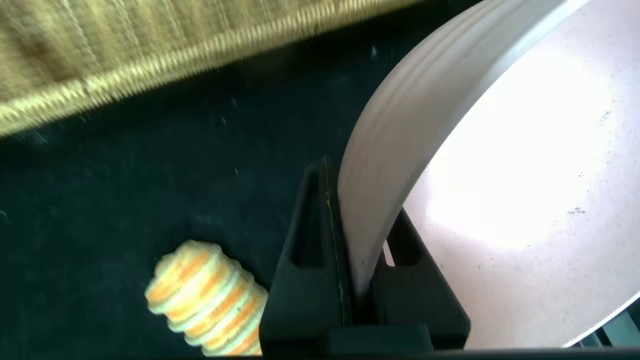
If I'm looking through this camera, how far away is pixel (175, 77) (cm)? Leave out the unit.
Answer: 22.0
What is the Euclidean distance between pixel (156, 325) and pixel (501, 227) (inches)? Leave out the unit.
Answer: 10.0
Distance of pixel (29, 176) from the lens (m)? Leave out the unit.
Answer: 0.210
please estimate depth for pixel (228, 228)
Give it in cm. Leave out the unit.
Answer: 25.5
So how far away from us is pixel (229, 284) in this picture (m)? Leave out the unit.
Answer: 0.232
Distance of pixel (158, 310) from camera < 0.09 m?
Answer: no
